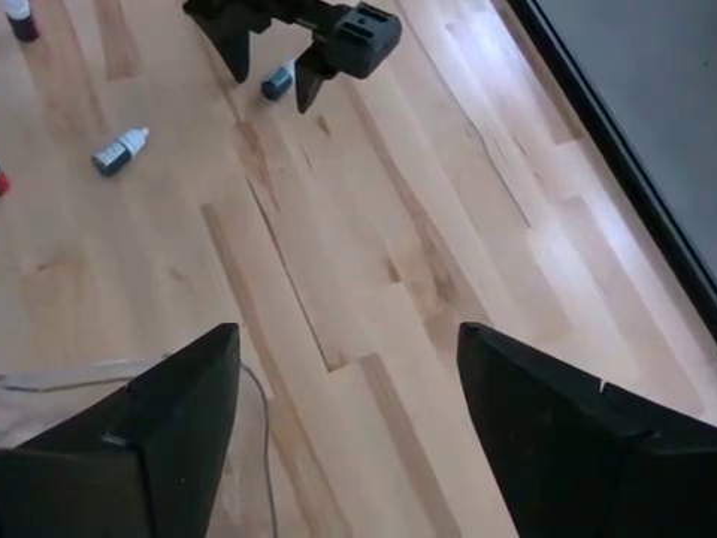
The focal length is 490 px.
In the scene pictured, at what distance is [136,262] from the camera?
0.341 metres

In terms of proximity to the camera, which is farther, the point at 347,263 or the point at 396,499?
the point at 347,263

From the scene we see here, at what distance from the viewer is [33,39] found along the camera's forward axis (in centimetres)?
36.7

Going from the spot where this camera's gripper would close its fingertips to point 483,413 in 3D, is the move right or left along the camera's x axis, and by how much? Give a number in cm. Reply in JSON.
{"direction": "right", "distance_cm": 2.6}

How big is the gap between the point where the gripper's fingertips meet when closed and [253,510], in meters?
0.258

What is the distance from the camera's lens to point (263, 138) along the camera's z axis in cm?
40.6

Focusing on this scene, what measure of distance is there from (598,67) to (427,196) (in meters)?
1.597

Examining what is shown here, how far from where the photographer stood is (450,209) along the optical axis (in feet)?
1.451

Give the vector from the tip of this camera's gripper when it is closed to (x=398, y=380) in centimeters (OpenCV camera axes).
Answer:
(2.9, 6.7, 26.6)

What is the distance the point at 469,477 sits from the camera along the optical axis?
1.212 feet

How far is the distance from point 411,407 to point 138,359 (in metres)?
0.201

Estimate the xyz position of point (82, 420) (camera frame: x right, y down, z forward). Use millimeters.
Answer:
(-36, 20, 61)

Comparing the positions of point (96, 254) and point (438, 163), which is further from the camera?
point (438, 163)

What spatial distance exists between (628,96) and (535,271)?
1.571 metres

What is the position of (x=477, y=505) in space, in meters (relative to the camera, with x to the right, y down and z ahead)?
(0.086, 0.173, 0.364)

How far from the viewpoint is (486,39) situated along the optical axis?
0.529 m

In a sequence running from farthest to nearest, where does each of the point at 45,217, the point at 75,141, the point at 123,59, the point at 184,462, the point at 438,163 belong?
1. the point at 438,163
2. the point at 123,59
3. the point at 75,141
4. the point at 45,217
5. the point at 184,462

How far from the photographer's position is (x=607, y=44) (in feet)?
5.788

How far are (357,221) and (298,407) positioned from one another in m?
0.157

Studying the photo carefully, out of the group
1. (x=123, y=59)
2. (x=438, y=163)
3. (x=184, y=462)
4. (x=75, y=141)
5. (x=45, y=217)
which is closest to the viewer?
(x=184, y=462)

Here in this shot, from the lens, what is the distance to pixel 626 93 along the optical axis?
1709 mm

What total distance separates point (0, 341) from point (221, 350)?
297 mm

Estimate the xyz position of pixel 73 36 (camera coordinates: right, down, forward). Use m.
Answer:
(-0.236, -0.193, 0.381)

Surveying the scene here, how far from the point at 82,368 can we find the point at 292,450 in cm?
15.2

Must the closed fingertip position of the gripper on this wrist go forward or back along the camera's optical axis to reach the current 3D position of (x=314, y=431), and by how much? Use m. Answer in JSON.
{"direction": "forward", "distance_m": 0.234}

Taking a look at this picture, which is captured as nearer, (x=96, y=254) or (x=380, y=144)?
(x=96, y=254)

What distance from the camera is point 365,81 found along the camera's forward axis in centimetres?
46.0
